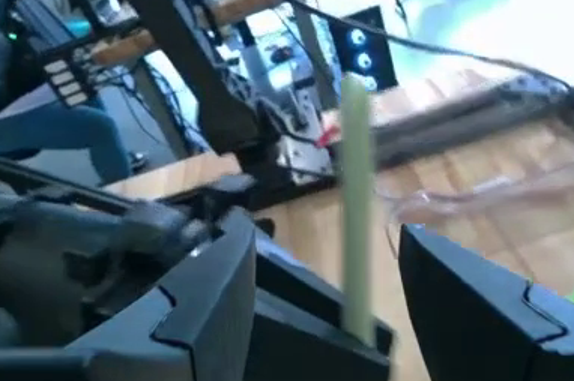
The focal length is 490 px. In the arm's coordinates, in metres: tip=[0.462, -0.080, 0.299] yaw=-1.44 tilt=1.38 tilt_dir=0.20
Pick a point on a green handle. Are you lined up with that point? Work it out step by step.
Green handle: pixel (353, 200)
Spot straight below the gripper: below the picture
Offset right in the picture ≈ 0.003 m
Offset up in the picture ≈ 0.031 m
Picture right, in the arm's axes = (cos(yaw), sin(yaw)) = (cos(-1.44), sin(-1.44)) = (0.130, -0.991)
Picture up, in the arm's axes = (-sin(yaw), cos(yaw)) = (0.991, 0.130)
Move = offset right × picture right + offset up × picture up = 0.003 × (0.130, -0.991) + 0.031 × (0.991, 0.130) = (0.031, 0.001) m
Target = tip + move = (0.462, -0.080) + (0.031, 0.001) = (0.493, -0.079) m
Distance to move = √(0.031² + 0.001²) = 0.031 m
Lined up (within 0.02 m)? 0.031 ≥ 0.02, so no
